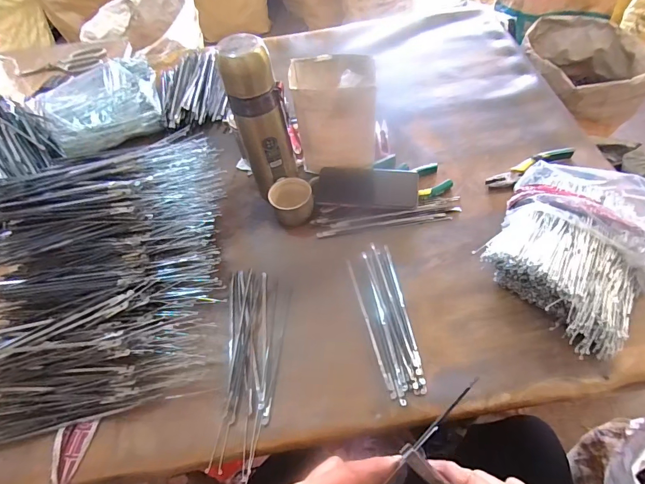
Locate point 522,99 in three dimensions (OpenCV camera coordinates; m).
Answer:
(0.374, -0.265, 0.695)

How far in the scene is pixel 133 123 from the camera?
718 millimetres

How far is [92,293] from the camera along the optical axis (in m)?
0.474

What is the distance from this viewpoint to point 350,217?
581mm

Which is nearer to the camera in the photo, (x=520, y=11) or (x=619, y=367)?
(x=619, y=367)

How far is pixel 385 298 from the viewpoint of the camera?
0.486m

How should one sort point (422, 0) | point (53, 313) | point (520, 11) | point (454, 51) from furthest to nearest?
point (422, 0), point (520, 11), point (454, 51), point (53, 313)

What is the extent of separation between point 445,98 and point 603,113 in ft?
2.174

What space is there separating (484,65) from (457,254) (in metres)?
0.483

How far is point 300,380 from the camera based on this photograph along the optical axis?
0.454m

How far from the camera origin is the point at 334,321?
1.606 feet

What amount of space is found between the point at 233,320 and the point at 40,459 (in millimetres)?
239

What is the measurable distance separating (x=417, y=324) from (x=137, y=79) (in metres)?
0.674

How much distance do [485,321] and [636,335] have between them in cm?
16.3

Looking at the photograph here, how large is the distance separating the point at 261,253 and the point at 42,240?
10.25 inches

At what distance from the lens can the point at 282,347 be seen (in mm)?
477

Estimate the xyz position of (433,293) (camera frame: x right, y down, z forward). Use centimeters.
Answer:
(14.2, 6.6, 48.4)

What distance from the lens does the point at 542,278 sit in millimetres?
416

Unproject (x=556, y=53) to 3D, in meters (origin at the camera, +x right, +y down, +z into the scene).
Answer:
(0.756, -0.608, 1.194)

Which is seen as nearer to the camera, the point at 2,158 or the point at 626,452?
the point at 626,452

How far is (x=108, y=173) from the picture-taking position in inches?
19.41

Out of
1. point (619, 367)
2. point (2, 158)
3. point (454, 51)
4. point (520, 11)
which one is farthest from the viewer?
point (520, 11)

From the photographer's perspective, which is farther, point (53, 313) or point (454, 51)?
point (454, 51)
